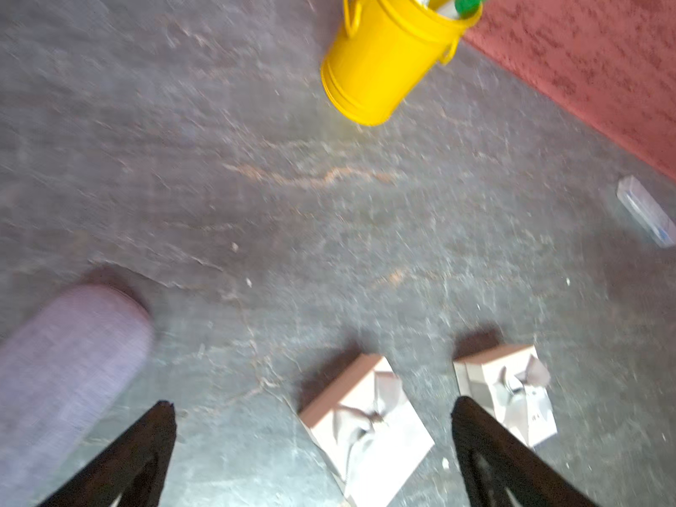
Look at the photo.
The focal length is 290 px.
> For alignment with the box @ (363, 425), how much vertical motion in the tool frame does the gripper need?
99 millimeters down.
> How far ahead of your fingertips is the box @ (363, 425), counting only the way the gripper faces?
62 millimeters.
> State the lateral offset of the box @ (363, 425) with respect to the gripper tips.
34 millimeters to the right.
